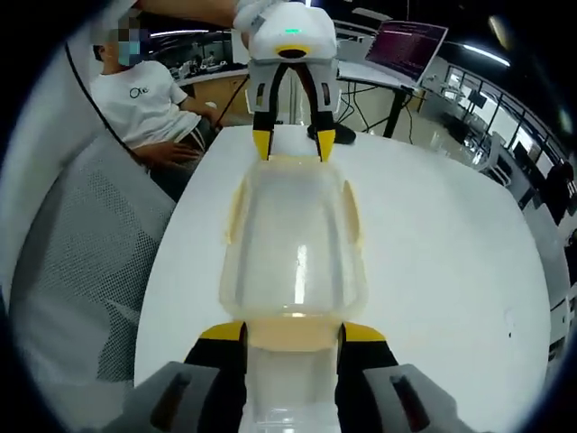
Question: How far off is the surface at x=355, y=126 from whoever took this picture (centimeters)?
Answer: 193.0 centimeters

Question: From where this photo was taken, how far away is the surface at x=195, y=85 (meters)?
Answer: 1.197 meters

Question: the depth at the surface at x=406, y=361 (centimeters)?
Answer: 14.0 centimeters

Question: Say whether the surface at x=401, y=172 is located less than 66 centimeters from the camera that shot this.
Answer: Yes

